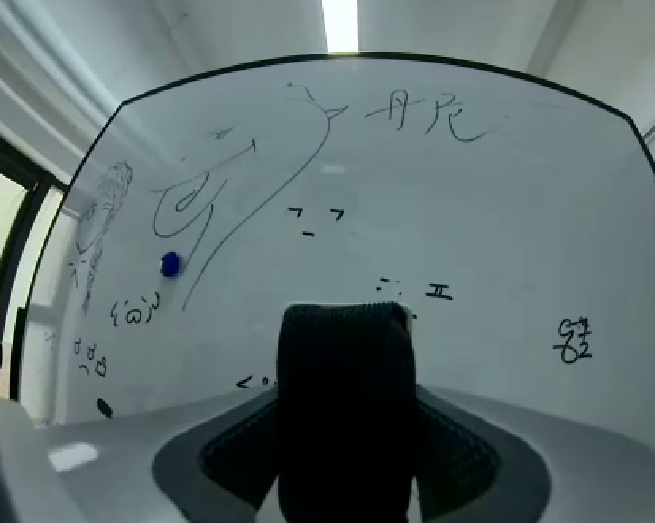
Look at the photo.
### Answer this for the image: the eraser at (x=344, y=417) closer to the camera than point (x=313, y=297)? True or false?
True

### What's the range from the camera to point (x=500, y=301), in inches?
Depth: 7.2 inches.

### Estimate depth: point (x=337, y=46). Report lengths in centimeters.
Point (x=337, y=46) sits about 118.3 centimeters away.

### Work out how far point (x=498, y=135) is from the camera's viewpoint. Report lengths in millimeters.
It's roughly 243 millimeters from the lens.

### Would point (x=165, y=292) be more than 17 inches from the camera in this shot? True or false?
False

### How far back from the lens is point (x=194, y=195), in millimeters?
I'd estimate 291 millimeters.

